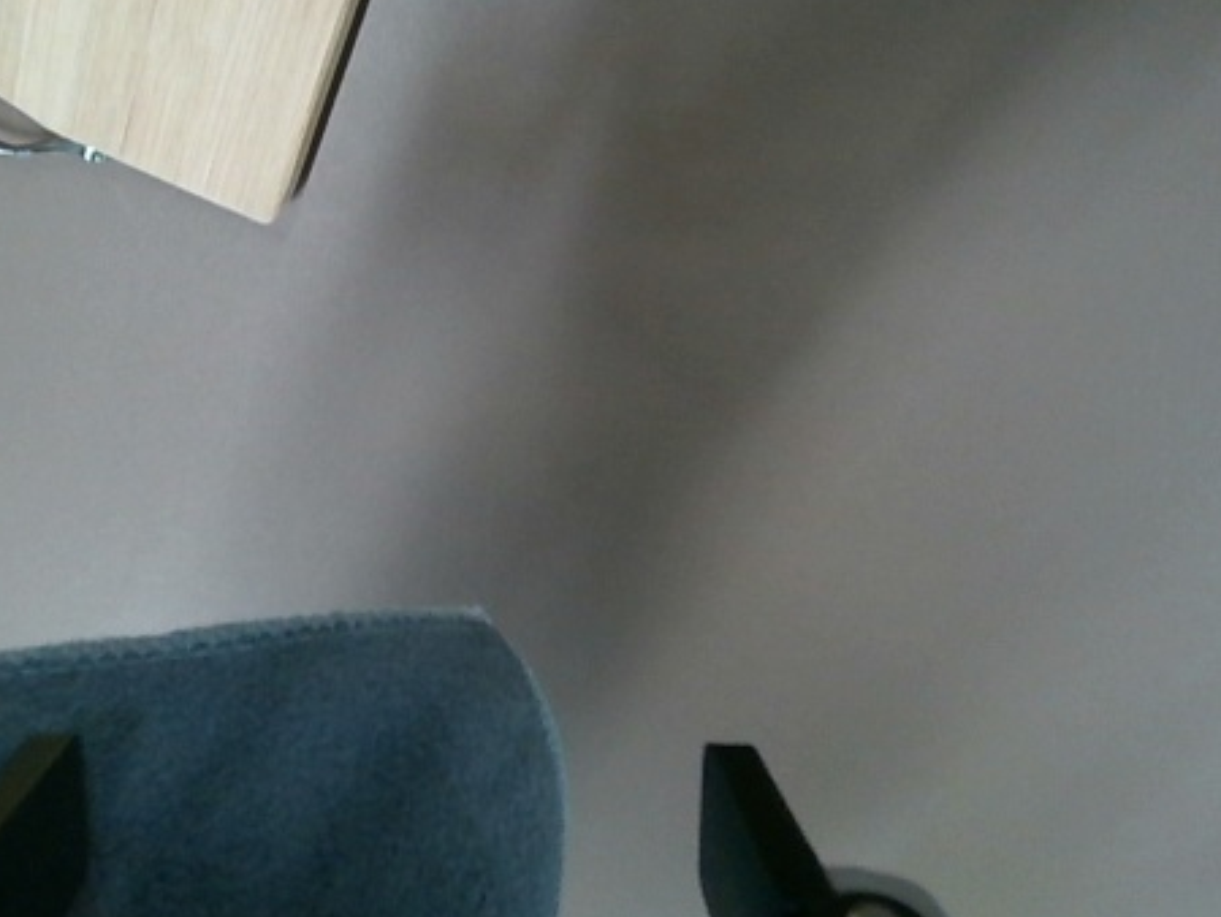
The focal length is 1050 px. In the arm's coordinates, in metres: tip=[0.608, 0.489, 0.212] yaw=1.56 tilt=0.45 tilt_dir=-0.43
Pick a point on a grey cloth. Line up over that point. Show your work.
Grey cloth: pixel (329, 798)
Where the gripper would land: (407, 744)
Gap right in the picture ≈ -0.010 m
Gap up in the picture ≈ -0.003 m
Picture right, in the arm's axes = (cos(yaw), sin(yaw)) = (cos(1.56), sin(1.56)) = (0.011, 1.000)
Picture up, in the arm's axes = (-sin(yaw), cos(yaw)) = (-1.000, 0.011)
Move = gap right × picture right + gap up × picture up = -0.010 × (0.011, 1.000) + (-0.003) × (-1.000, 0.011) = (0.003, -0.010) m
Target = tip + move = (0.608, 0.489) + (0.003, -0.010) = (0.611, 0.479) m
Distance to move = √(0.003² + (-0.010)²) = 0.010 m
Lined up before moving (within 0.02 m)? 0.010 < 0.02, so yes
